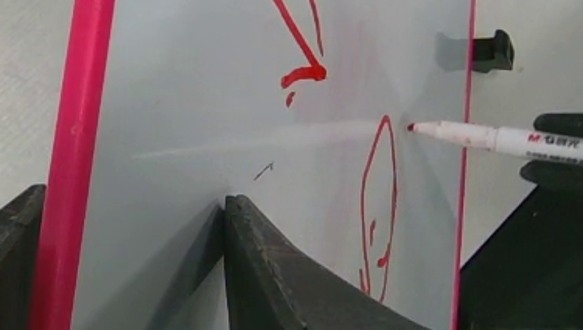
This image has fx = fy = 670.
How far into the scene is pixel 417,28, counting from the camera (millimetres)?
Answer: Seen from the camera, pixel 417,28 lies at a depth of 285 millimetres.
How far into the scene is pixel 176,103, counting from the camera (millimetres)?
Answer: Seen from the camera, pixel 176,103 lies at a depth of 137 millimetres.
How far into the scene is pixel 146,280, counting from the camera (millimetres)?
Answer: Seen from the camera, pixel 146,280 lies at a depth of 129 millimetres.
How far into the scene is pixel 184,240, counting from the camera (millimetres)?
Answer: Seen from the camera, pixel 184,240 lies at a depth of 140 millimetres.
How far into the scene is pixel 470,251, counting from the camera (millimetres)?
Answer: Seen from the camera, pixel 470,251 lies at a depth of 403 millimetres.
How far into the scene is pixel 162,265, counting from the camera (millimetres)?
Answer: Seen from the camera, pixel 162,265 lies at a depth of 133 millimetres.
